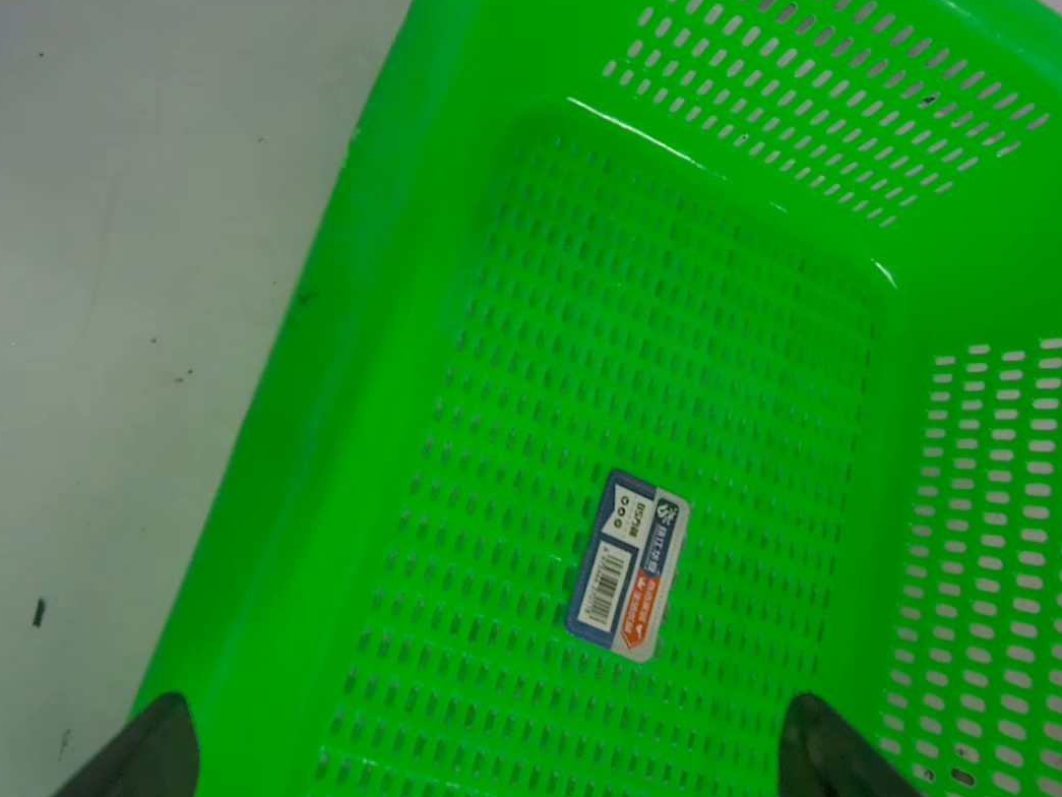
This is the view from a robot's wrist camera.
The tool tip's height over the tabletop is 13.1 cm.
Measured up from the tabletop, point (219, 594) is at 10.0 cm.
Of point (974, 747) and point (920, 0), point (920, 0) is higher.
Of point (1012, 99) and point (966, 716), point (1012, 99) is higher.
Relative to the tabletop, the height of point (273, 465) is 10.0 cm.
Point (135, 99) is 0.0 cm above the tabletop.
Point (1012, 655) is 5.5 cm above the tabletop.
